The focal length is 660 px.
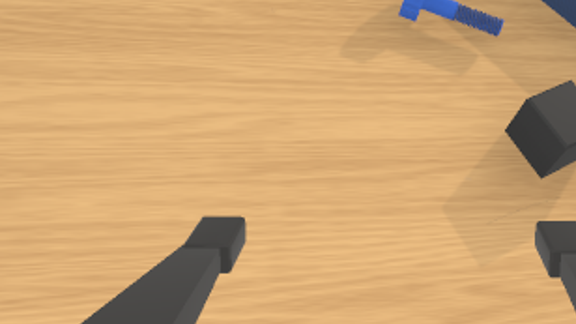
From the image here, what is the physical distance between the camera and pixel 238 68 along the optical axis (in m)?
0.304

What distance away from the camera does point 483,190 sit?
286 mm

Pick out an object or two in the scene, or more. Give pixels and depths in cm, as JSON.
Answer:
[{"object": "bolt", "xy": [444, 6], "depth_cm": 31.8}, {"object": "cube", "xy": [556, 128], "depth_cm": 27.2}]

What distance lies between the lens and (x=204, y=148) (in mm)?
282

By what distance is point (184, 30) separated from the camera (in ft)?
1.021

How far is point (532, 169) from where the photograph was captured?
0.294 m

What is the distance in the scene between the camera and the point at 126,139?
280 mm

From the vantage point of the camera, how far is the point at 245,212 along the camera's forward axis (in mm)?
270

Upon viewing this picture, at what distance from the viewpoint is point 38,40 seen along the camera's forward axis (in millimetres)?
300
